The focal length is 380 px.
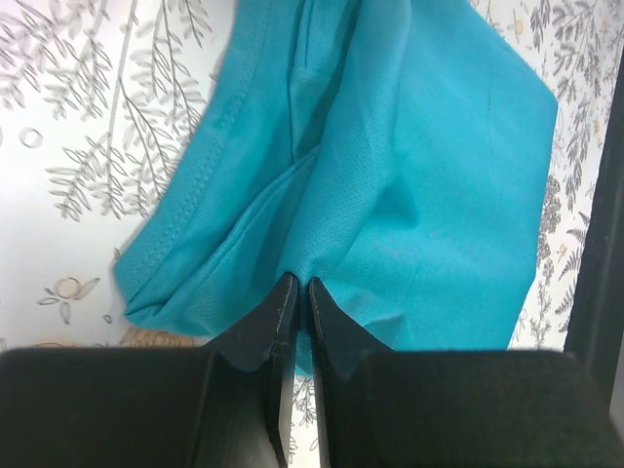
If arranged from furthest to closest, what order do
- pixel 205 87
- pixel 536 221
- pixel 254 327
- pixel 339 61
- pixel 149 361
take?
pixel 536 221
pixel 339 61
pixel 205 87
pixel 254 327
pixel 149 361

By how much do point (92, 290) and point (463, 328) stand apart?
0.664ft

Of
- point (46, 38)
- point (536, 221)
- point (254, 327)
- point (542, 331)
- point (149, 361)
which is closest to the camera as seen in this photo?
point (149, 361)

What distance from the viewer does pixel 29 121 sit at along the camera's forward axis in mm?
133

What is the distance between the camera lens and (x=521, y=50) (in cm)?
28.9

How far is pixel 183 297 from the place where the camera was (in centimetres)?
15.2

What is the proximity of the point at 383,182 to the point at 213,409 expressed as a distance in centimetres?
13.6

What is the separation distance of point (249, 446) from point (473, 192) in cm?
21.8

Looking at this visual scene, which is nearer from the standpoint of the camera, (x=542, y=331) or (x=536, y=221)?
(x=536, y=221)

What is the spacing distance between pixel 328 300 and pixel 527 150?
0.755ft

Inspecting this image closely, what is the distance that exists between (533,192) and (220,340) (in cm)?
27.3

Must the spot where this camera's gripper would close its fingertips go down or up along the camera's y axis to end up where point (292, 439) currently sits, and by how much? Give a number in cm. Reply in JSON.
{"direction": "down", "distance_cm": 8.6}

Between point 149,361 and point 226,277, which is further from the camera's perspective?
point 226,277

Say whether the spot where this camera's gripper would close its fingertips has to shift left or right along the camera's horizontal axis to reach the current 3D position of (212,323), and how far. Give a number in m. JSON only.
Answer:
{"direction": "left", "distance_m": 0.037}

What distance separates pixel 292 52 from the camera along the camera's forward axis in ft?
0.586

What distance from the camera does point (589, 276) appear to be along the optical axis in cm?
36.5

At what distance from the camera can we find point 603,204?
374mm

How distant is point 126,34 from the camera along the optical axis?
5.82 inches

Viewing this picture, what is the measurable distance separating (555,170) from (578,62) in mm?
104

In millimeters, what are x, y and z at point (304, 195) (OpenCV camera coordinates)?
(0, -17, 157)

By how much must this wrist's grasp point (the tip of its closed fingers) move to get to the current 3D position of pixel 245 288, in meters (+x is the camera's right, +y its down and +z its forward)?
(-0.024, 0.003, 0.013)

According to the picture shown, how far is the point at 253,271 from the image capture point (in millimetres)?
164

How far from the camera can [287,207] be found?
169mm

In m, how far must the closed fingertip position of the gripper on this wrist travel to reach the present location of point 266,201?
0.042

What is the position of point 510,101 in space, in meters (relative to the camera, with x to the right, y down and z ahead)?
(0.138, -0.091, 0.253)

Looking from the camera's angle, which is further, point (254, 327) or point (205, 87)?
point (205, 87)

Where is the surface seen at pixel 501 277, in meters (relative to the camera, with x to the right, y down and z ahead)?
(0.130, 0.026, 0.251)
